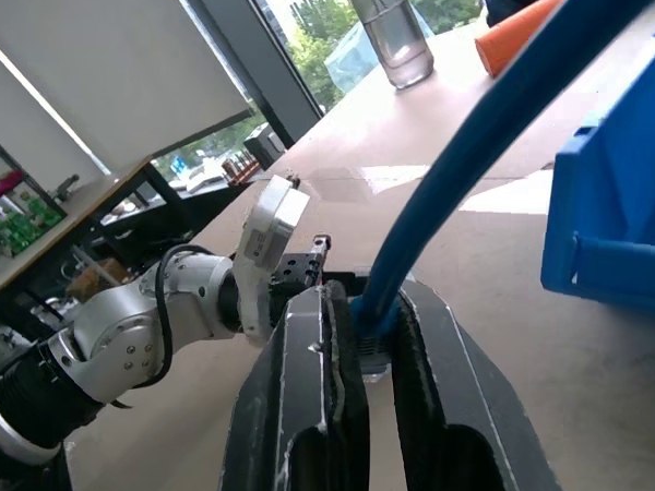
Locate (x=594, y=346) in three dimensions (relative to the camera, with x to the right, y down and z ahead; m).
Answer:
(0.128, 0.049, 0.209)

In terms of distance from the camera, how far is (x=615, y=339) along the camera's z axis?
206 millimetres

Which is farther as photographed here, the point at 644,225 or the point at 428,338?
the point at 644,225

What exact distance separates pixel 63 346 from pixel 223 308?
109mm

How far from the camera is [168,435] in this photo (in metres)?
0.34

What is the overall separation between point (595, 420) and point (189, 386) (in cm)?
30.5

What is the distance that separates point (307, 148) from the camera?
713mm

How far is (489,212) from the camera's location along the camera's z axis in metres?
0.34

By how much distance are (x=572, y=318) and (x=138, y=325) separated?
0.26m

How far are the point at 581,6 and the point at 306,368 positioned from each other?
57mm

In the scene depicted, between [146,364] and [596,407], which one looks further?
[146,364]

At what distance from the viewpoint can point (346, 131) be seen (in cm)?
68.2

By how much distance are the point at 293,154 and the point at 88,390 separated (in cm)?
52.5

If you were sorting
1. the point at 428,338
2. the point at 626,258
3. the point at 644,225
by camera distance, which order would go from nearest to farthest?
1. the point at 428,338
2. the point at 626,258
3. the point at 644,225

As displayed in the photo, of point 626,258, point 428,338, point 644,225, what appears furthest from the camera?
point 644,225

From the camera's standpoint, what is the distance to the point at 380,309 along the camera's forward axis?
0.08 m

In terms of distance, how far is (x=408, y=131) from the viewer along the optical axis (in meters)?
0.55

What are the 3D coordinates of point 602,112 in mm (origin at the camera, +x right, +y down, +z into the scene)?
(130, -63, 207)

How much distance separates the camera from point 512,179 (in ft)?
1.17

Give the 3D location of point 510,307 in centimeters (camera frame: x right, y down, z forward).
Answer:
(10.7, 3.6, 25.4)

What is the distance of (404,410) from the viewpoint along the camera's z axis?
7.2 cm

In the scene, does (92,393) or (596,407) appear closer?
(596,407)

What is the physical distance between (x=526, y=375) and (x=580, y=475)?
0.166ft
